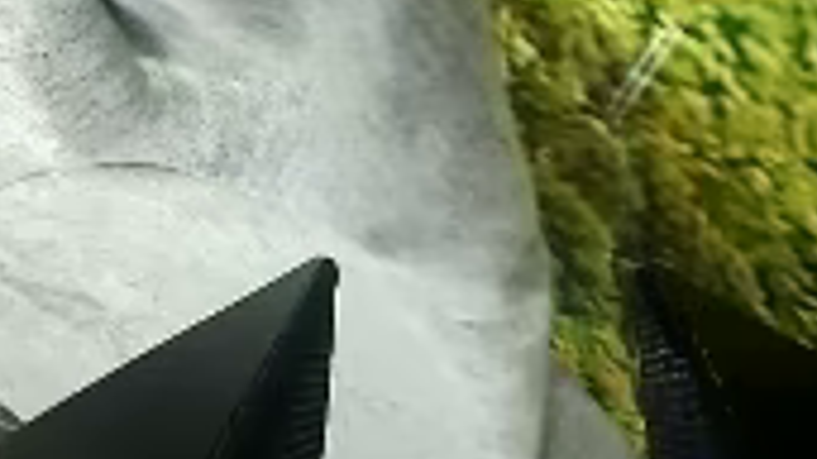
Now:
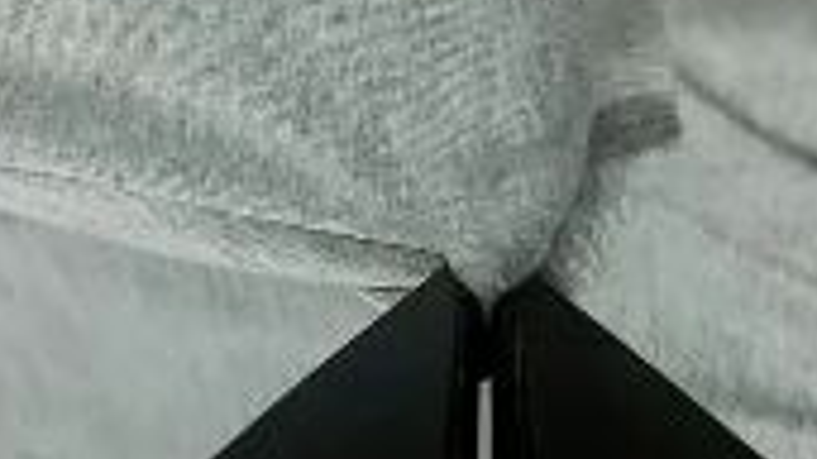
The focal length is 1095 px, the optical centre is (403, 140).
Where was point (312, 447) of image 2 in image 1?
on the gripper
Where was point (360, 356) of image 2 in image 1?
on the gripper
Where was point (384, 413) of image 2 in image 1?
on the gripper
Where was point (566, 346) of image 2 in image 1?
on the gripper
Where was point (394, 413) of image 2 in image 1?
on the gripper
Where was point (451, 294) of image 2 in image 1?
on the gripper
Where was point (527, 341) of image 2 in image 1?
on the gripper
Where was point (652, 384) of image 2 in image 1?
on the gripper
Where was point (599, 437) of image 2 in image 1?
on the gripper
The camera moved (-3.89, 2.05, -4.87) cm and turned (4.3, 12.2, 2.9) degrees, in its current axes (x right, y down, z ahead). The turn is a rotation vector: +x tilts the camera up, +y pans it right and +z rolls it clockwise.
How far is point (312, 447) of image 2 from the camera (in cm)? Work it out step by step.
Same point in image 1: it moves with the camera, so can't triangulate
Depth by eye ≈ 10.9 cm
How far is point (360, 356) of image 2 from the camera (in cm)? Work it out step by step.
Same point in image 1: it moves with the camera, so can't triangulate
Depth by eye ≈ 13.4 cm
